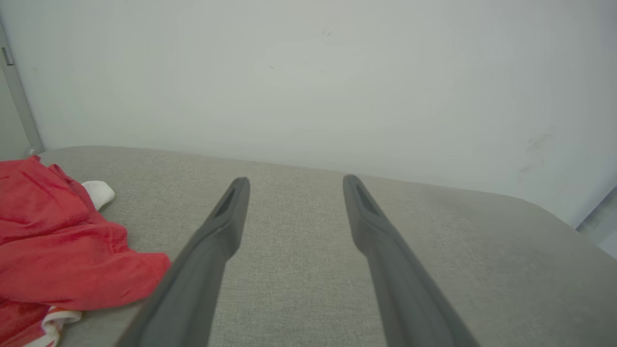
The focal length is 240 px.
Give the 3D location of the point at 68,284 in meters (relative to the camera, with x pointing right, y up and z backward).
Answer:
(-0.173, -0.085, -0.162)

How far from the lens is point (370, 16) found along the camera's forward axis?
1.637ft

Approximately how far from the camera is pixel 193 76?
0.521 m

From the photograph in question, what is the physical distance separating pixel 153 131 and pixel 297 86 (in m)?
0.366

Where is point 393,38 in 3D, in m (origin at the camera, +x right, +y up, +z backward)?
(0.192, 0.287, -0.524)

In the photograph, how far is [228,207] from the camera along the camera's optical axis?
0.087 meters

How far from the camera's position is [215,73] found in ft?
1.713

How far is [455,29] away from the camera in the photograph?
528mm

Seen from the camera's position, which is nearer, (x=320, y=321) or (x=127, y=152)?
(x=320, y=321)

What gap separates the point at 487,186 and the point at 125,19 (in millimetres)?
1070

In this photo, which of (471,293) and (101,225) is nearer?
(101,225)

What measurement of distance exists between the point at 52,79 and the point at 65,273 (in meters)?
0.575

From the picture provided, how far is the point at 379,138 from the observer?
63.7 centimetres

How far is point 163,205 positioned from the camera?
0.990 feet

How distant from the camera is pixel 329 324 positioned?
0.700 ft

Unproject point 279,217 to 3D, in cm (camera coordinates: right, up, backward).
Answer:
(-3.7, -6.9, -32.1)

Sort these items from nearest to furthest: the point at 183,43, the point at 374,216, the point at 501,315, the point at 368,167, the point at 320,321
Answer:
the point at 374,216
the point at 320,321
the point at 501,315
the point at 183,43
the point at 368,167

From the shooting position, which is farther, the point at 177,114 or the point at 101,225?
the point at 177,114

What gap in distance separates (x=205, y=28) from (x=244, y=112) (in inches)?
7.36

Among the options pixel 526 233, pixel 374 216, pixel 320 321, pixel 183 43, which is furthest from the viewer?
pixel 183 43

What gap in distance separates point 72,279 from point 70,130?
0.586 meters

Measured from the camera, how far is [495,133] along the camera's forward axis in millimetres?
673

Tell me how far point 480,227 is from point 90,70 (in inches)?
32.94
